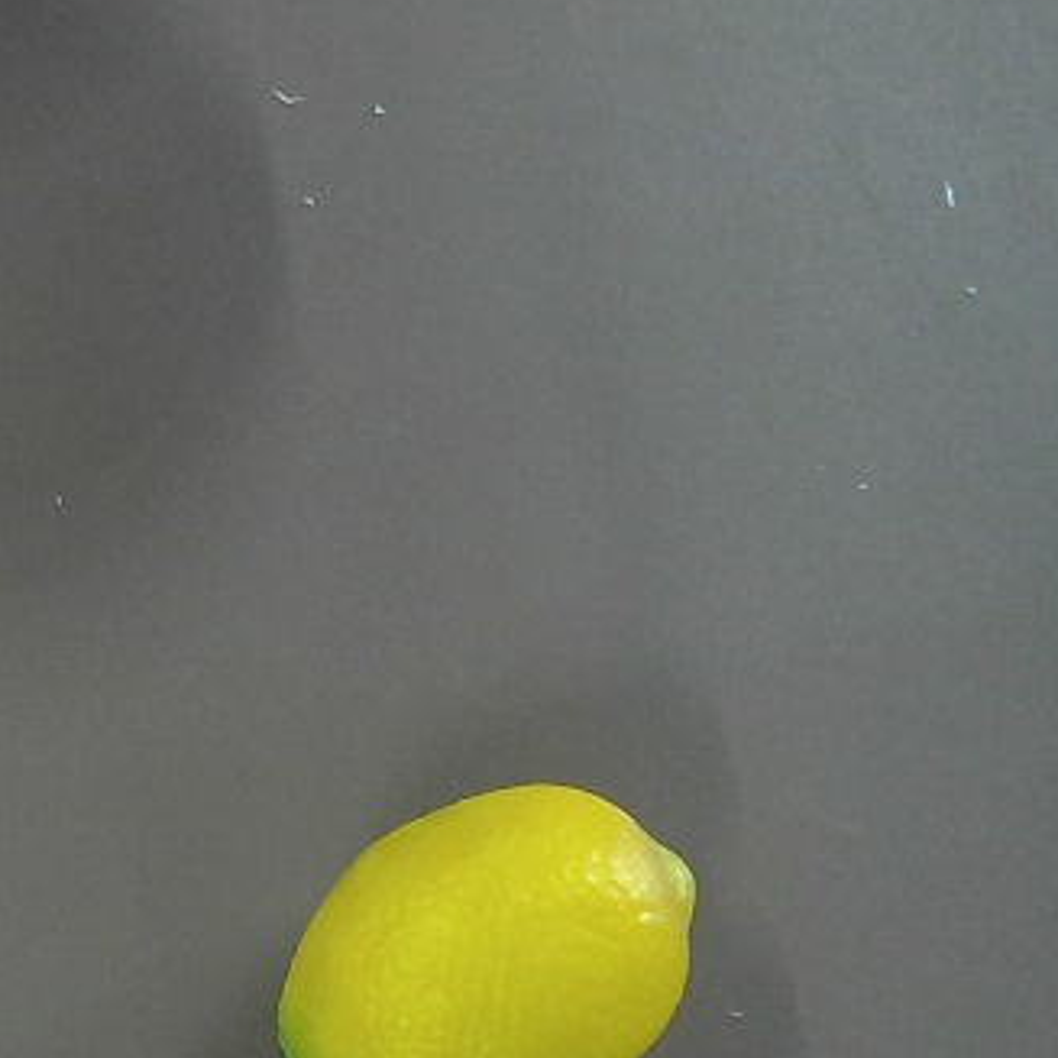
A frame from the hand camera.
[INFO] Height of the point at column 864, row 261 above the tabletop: 0.0 cm.
